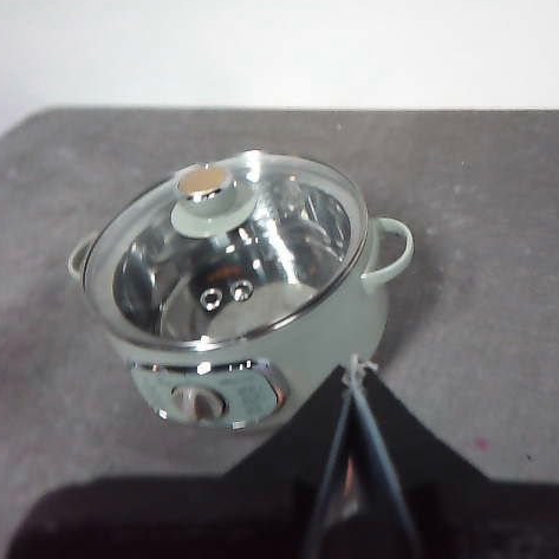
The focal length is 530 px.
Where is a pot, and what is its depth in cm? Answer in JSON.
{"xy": [260, 335], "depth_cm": 36.8}
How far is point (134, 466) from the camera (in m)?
0.461
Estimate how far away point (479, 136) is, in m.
0.723
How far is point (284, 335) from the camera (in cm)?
37.6
